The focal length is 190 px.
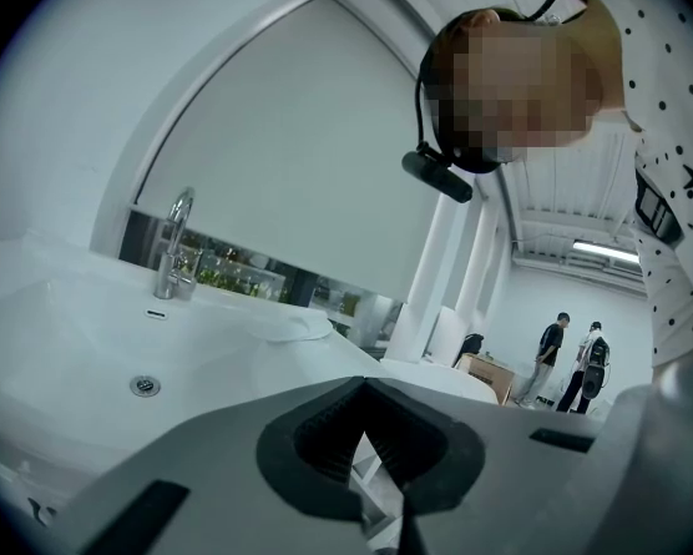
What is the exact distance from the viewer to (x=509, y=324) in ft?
9.278

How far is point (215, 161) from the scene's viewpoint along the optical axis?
1.742 ft

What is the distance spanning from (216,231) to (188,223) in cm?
9.8

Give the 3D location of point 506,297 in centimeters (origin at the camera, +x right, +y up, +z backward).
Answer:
(315.8, -36.5, -298.0)

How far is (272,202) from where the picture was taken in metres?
0.681

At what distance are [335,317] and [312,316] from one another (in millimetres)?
877

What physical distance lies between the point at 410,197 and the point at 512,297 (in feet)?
11.347

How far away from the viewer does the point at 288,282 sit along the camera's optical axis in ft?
3.284

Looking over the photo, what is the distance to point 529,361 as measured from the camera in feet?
7.818

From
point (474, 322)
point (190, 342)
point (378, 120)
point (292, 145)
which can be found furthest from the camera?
point (474, 322)

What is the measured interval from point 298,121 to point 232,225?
500 millimetres

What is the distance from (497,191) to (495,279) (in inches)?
50.46

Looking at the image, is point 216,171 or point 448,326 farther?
point 448,326

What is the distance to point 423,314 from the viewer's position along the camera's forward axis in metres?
1.234

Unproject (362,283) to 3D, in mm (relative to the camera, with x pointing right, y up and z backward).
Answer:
(85, -34, -1028)

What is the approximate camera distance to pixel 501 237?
2.353m

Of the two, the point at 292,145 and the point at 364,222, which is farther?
the point at 364,222

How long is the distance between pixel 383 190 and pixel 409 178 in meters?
0.264

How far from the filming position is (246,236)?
65.2 centimetres

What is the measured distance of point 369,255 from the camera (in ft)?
3.336

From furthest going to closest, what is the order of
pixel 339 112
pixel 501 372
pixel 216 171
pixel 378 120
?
pixel 501 372
pixel 378 120
pixel 339 112
pixel 216 171

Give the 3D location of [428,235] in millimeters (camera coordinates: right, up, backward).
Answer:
(609, 325, -1324)

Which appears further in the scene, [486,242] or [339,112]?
[486,242]
